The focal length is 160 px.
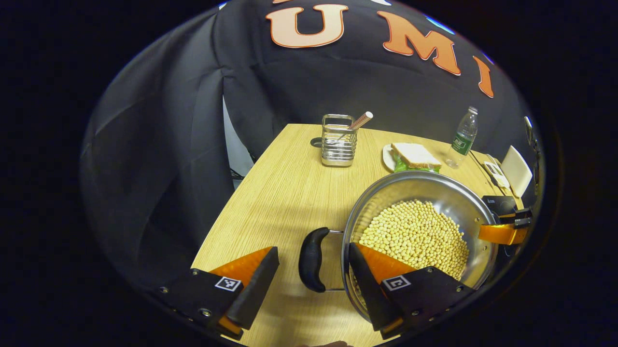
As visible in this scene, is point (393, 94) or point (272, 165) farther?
point (393, 94)

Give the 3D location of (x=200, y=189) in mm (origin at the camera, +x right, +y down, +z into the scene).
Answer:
(-409, 60, 478)

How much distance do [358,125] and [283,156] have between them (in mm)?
172

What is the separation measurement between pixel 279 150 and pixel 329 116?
0.140 meters

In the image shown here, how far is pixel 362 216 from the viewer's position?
0.553ft

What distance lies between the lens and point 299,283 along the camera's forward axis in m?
0.134

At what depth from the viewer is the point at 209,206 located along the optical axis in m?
0.520

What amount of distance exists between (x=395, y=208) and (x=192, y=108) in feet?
2.084

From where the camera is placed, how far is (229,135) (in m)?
0.596

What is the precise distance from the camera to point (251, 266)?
95 mm

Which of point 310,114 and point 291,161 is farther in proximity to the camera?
point 310,114

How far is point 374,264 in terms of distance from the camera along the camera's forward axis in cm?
9.4

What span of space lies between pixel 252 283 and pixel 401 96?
2.212 feet

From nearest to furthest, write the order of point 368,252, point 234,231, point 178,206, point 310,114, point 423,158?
1. point 368,252
2. point 234,231
3. point 423,158
4. point 178,206
5. point 310,114

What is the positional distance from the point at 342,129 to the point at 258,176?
0.179 meters

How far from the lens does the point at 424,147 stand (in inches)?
11.89

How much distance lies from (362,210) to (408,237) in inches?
3.56

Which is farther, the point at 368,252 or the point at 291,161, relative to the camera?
the point at 291,161

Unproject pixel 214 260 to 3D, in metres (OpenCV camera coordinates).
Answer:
(-0.122, 0.125, 0.142)

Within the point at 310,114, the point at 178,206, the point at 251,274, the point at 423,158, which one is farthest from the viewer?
the point at 310,114

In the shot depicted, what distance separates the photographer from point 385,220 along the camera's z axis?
0.185 meters

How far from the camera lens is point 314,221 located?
20.2 cm

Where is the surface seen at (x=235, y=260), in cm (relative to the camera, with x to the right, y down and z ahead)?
(-6.1, 8.1, 10.0)
